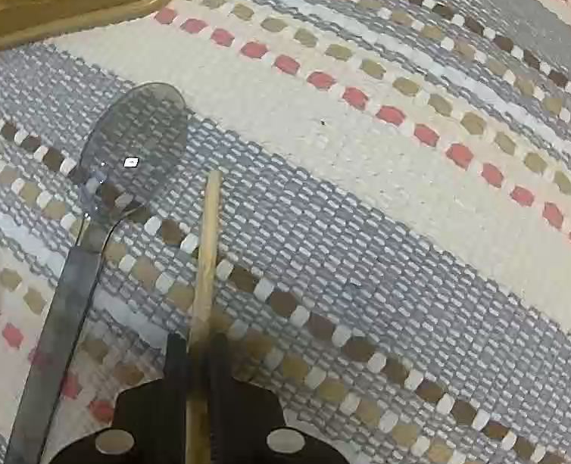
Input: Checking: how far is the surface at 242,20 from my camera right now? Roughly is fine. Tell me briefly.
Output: 16 cm from the camera.
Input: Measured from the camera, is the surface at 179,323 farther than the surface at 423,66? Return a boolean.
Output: False
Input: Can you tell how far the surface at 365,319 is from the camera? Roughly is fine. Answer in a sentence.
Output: It's 13 cm away.
